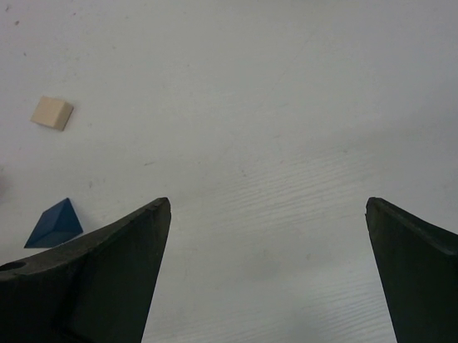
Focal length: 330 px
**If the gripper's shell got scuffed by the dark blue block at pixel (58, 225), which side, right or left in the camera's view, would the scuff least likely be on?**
right

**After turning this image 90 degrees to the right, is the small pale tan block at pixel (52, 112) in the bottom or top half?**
top

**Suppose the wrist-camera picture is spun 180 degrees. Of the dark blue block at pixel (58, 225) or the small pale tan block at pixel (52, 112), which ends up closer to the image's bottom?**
the small pale tan block

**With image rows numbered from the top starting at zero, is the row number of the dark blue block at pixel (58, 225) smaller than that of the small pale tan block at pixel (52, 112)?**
no

